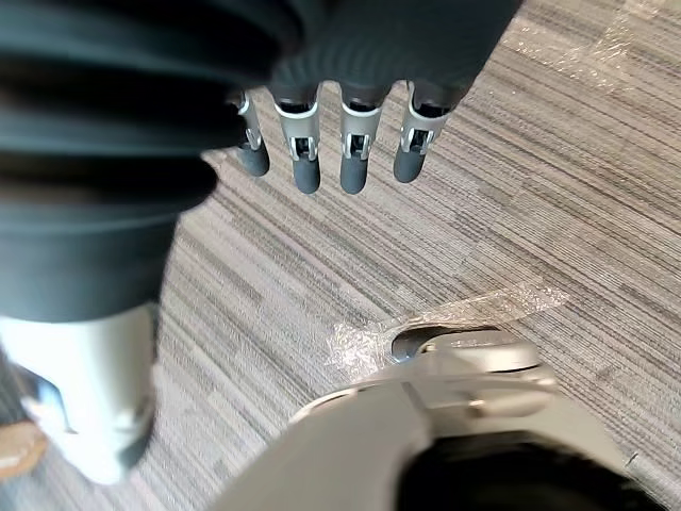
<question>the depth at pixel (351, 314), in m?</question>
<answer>I'd estimate 0.586 m.</answer>
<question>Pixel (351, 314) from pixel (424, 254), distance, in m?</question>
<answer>Estimated: 0.166 m.</answer>
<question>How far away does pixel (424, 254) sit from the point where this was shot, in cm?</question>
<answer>Close to 55.5 cm.</answer>
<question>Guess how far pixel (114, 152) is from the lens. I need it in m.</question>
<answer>That's 0.064 m.</answer>
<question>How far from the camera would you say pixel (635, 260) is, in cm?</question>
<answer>46.7 cm, roughly.</answer>
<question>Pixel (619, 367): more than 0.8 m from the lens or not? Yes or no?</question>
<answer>no</answer>
